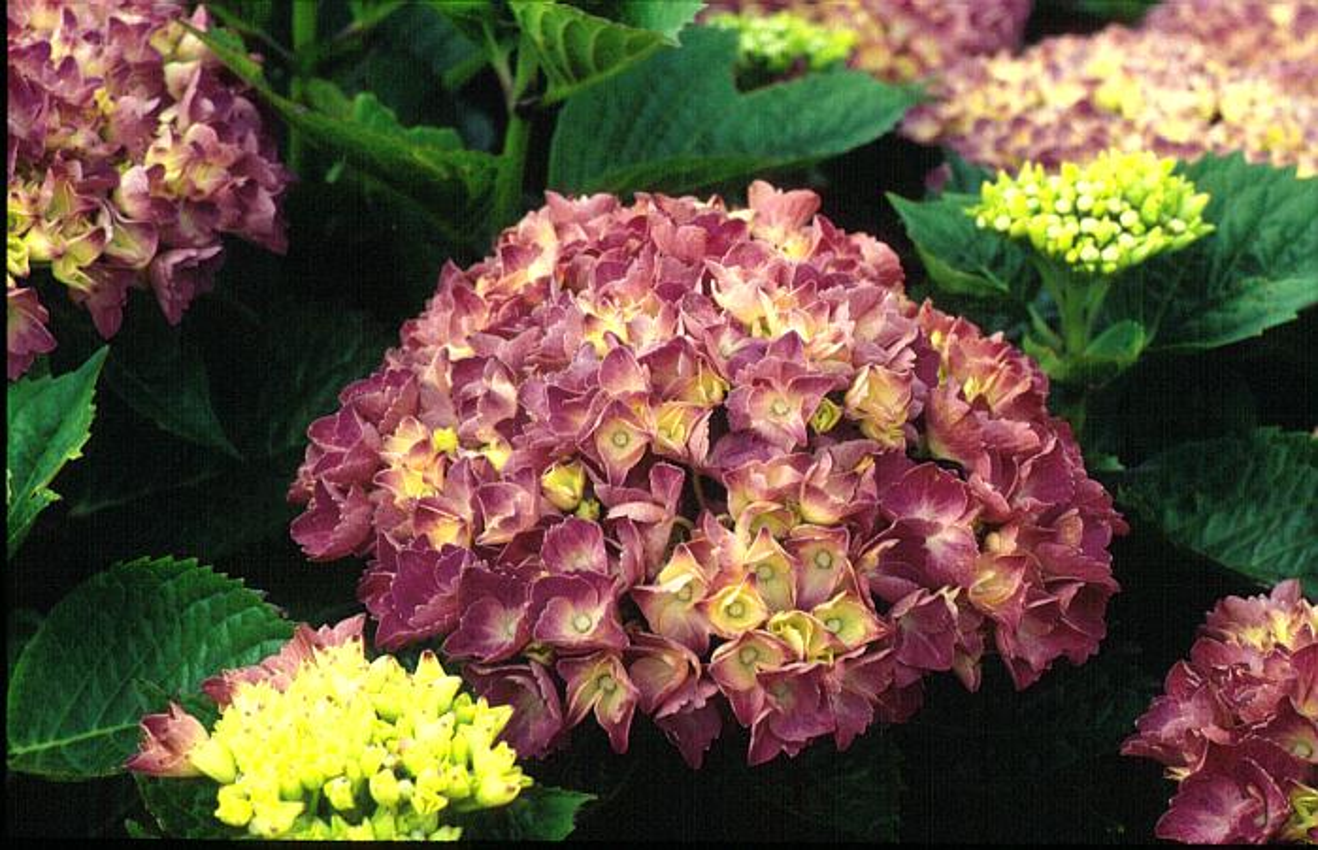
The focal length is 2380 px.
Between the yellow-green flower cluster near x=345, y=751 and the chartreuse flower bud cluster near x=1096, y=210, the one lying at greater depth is the chartreuse flower bud cluster.
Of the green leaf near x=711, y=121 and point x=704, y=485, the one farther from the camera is the green leaf near x=711, y=121.
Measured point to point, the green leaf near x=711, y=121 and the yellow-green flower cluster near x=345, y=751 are 31 cm apart.
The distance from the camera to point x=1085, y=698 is 55 cm.
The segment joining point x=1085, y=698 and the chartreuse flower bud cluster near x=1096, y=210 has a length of 12 cm.
